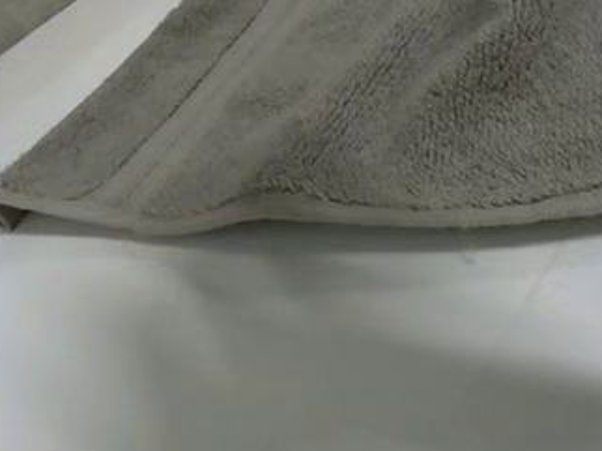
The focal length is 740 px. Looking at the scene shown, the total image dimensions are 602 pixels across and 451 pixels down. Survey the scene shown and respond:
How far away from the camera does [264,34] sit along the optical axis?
0.34m

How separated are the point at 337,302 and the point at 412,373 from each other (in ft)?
0.11

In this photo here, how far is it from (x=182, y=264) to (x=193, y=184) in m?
0.04

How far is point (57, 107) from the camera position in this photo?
416mm

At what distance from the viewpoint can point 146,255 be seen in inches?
9.79

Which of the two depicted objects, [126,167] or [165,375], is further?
[126,167]

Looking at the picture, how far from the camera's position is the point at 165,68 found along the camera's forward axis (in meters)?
0.35

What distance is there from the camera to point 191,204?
249 millimetres

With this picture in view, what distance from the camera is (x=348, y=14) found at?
0.30m

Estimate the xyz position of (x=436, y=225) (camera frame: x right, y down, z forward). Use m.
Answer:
(0.035, 0.000, 0.193)

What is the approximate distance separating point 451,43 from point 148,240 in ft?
0.40

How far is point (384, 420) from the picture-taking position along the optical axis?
0.528ft

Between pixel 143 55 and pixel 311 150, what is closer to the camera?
pixel 311 150

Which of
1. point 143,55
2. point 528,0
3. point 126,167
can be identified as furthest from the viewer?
point 143,55

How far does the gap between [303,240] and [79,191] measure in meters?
0.12

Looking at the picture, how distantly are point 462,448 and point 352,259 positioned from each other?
6.7cm

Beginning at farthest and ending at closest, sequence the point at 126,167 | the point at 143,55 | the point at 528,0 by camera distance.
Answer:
the point at 143,55 > the point at 126,167 > the point at 528,0

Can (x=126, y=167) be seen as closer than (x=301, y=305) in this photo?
No

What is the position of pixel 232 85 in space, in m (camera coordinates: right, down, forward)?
(-0.029, -0.059, 0.306)

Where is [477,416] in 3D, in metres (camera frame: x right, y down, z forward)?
(0.036, 0.038, 0.152)

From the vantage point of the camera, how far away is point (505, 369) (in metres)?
0.16

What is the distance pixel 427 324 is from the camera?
175 millimetres

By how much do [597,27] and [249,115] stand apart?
12.6cm
